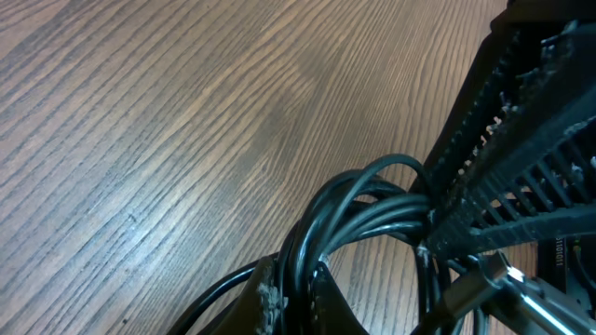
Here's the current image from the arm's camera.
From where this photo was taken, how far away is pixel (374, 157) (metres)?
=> 0.285 m.
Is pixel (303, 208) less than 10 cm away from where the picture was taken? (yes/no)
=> No.
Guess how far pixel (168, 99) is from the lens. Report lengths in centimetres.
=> 22.9 cm.
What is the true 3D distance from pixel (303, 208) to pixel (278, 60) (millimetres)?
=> 144 mm.
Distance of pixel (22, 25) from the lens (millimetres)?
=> 209 mm.
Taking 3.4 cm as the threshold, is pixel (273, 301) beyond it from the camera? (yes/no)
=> Yes.
